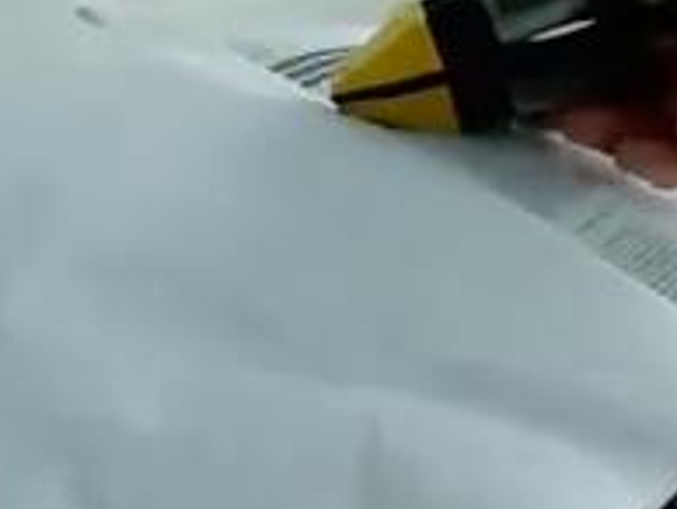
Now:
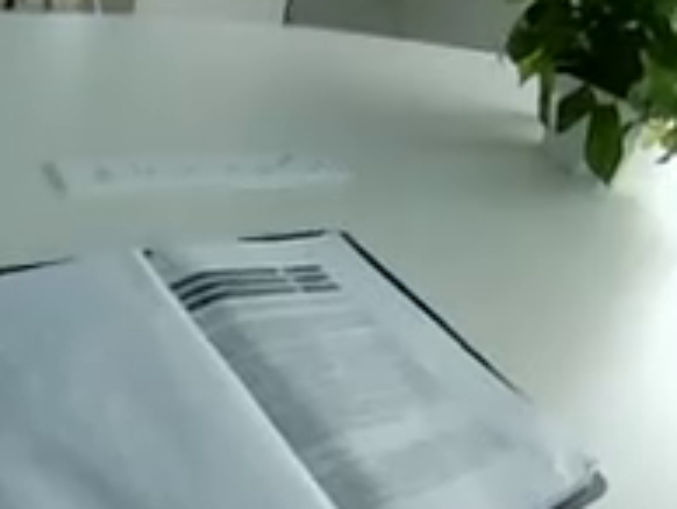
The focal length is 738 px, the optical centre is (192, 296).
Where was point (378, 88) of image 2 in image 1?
out of view
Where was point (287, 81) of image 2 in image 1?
out of view
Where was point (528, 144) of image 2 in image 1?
out of view
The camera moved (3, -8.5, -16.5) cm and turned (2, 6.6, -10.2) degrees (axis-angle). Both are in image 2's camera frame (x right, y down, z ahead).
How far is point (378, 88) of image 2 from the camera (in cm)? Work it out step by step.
Match in image 1: out of view, so can't triangulate
Depth by eye ≈ 104.8 cm
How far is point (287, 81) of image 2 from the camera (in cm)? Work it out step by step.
Match in image 1: out of view, so can't triangulate
Depth by eye ≈ 99.5 cm
